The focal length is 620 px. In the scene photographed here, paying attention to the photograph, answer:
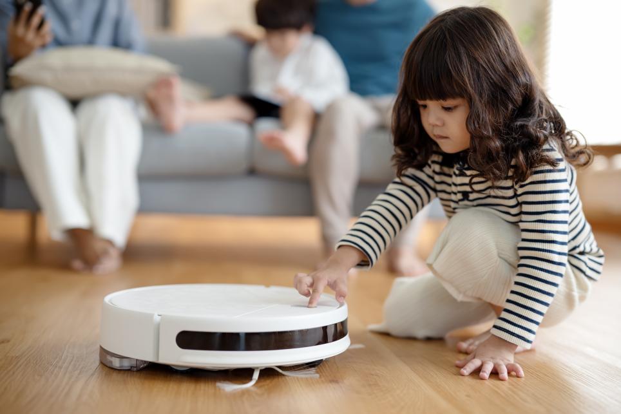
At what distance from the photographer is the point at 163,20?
143 inches

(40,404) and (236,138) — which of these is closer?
(40,404)

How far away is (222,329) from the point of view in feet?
2.11

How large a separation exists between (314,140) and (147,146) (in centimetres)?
43

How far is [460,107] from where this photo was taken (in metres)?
0.77

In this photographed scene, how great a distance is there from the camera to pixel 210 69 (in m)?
2.15

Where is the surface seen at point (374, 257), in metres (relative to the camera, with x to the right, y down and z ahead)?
(0.09, 0.07, 0.85)

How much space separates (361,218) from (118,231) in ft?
2.59

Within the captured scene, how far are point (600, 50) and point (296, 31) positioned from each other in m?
1.94

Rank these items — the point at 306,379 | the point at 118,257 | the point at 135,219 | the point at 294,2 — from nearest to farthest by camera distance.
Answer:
the point at 306,379, the point at 118,257, the point at 294,2, the point at 135,219

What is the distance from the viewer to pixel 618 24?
296 centimetres

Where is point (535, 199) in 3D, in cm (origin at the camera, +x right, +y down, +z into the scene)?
(28, -1, 77)

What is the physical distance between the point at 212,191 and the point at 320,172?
0.31 meters

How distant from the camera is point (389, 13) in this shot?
6.34ft

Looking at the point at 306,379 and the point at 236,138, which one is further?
the point at 236,138

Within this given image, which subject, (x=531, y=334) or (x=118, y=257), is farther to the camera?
(x=118, y=257)

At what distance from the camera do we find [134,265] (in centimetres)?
161

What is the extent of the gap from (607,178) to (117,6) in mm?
2429

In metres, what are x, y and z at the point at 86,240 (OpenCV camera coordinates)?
(-0.54, 0.08, 1.48)

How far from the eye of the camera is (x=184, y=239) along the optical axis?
2.35m

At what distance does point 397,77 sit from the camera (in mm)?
1931

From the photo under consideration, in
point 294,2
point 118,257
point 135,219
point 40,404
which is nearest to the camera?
point 40,404

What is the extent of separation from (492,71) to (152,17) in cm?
321
